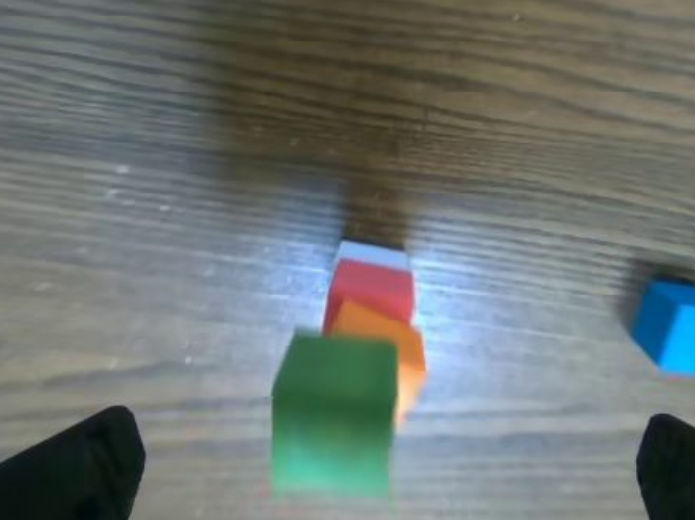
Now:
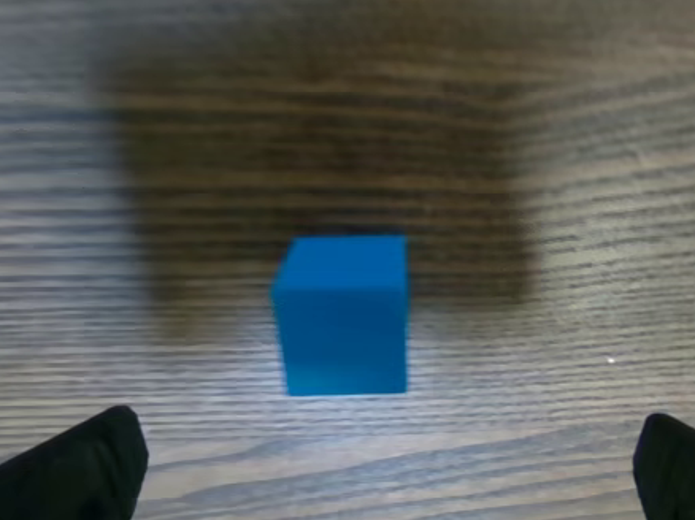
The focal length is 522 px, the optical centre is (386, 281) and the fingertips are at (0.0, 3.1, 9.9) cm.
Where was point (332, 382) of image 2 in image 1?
[692, 366]
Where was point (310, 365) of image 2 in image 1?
[686, 354]
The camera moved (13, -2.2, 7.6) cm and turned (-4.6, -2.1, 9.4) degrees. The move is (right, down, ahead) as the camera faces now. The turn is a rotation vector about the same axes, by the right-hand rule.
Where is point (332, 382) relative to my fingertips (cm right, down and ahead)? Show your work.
Same point in image 1: (692, 366)
Lens distortion: small
With the camera's turn undone = (692, 366) rotated by (4.6, 2.1, -9.4) degrees = (723, 272)
Disparity in x = 723 - 332 = 391 px
Pixels from centre = 723 - 386 = 337 px
Depth = (focal length * move right - pixels from centre * move ahead) / disparity = (522 * 13 - 337 * 7.6) / 391 = (6786 - 2561.2) / 391 = 4224.8 / 391 = 10.8 cm
Right of the camera = (x - centre x) * depth / focal length = (332 - 386) * 10.8 / 522 = -1.1 cm
Down from the camera = (y - centre y) * depth / focal length = (382 - 281) * 10.8 / 522 = 2.1 cm
Offset = (right, down, depth) - fingertips = (-1.1, 2.1, 10.8) - (0.0, 3.1, 9.9) = (-1.1, -1.0, 0.9) cm
Between the fingers? maybe
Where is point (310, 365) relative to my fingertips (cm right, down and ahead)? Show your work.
Same point in image 1: (686, 354)
Lens distortion: small
With the camera's turn undone = (686, 354) rotated by (4.6, 2.1, -9.4) degrees = (715, 261)
Disparity in x = 715 - 310 = 405 px
Pixels from centre = 715 - 386 = 329 px
Depth = (focal length * move right - pixels from centre * move ahead) / disparity = (522 * 13 - 329 * 7.6) / 405 = (6786 - 2500.4) / 405 = 4285.6 / 405 = 10.6 cm
Right of the camera = (x - centre x) * depth / focal length = (310 - 386) * 10.6 / 522 = -1.5 cm
Down from the camera = (y - centre y) * depth / focal length = (365 - 281) * 10.6 / 522 = 1.7 cm
Offset = (right, down, depth) - fingertips = (-1.5, 1.7, 10.6) - (0.0, 3.1, 9.9) = (-1.5, -1.4, 0.7) cm
Between the fingers? maybe
